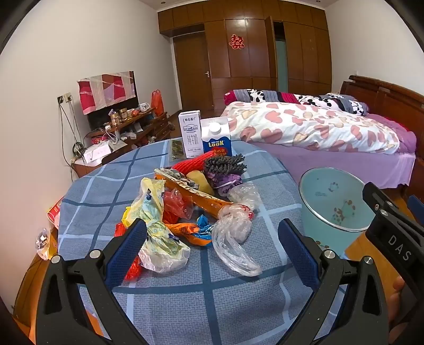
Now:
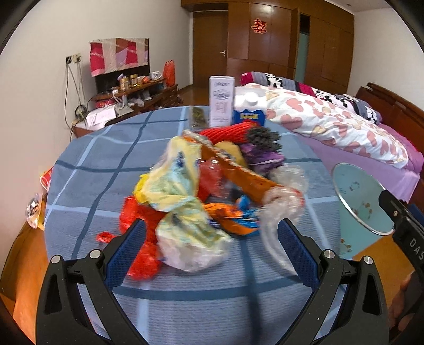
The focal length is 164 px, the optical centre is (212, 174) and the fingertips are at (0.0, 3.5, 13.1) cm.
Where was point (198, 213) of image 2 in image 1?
[161, 231]
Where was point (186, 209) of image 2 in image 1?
[153, 228]
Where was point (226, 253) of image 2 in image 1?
[185, 259]
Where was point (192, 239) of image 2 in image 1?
[159, 249]
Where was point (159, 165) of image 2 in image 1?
[138, 199]
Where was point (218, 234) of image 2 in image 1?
[180, 245]
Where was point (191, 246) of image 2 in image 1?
[158, 254]
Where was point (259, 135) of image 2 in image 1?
[213, 164]
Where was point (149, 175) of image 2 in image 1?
[131, 207]
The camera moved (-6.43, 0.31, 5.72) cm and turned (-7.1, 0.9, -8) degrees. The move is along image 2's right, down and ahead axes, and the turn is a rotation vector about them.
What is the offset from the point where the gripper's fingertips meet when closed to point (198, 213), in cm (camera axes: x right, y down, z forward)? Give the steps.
In image 1: (161, 231)
Lens distortion: too large to triangulate
Depth by eye ≈ 14.6 cm
Right of the camera = (x - centre x) * depth / focal length = (198 - 212) * 14.6 / 164 = -1.2 cm
Down from the camera = (y - centre y) * depth / focal length = (213 - 174) * 14.6 / 164 = 3.5 cm
From the fingertips = (right, down, depth) - fingertips = (-1.2, 3.5, 14.6) - (0.0, 3.5, 13.1) = (-1.2, 0.0, 1.5) cm
Is that point where the fingertips would close? maybe
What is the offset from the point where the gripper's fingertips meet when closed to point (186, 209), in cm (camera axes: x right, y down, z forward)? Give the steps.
In image 1: (153, 228)
Lens distortion: too large to triangulate
Depth by eye ≈ 14.4 cm
Right of the camera = (x - centre x) * depth / focal length = (186 - 212) * 14.4 / 164 = -2.3 cm
Down from the camera = (y - centre y) * depth / focal length = (209 - 174) * 14.4 / 164 = 3.1 cm
From the fingertips = (right, down, depth) - fingertips = (-2.3, 3.1, 14.4) - (0.0, 3.5, 13.1) = (-2.3, -0.4, 1.3) cm
Is that point where the fingertips would close? maybe
